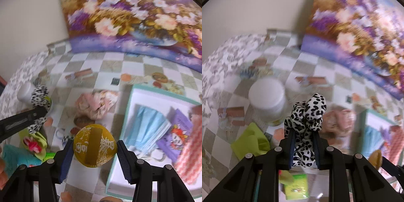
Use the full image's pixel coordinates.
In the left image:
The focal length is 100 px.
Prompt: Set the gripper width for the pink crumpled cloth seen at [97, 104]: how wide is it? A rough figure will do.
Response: approx. 6 centimeters

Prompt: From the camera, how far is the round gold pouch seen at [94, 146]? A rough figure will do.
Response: approx. 11 centimeters

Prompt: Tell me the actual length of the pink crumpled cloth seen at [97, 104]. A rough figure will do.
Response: approx. 9 centimeters

